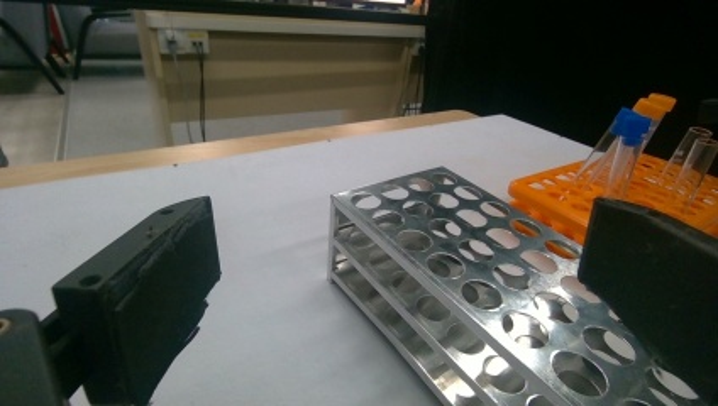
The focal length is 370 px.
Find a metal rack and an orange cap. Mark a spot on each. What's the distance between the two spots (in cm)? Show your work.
Metal rack: at (452, 268), depth ≈ 18.0 cm
Orange cap: at (664, 100), depth ≈ 32.5 cm
Gap in the image plane ≈ 25.9 cm
Depth gap = 32.5 - 18.0 = 14.5 cm
Total distance = sqrt(gap in the image plane^2 + depth gap^2) = sqrt(25.9^2 + 14.5^2) = 29.7 cm
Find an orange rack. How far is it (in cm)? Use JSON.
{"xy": [549, 198], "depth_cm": 31.4}
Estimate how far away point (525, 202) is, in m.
0.326
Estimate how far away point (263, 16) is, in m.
1.459
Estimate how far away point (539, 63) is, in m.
1.261
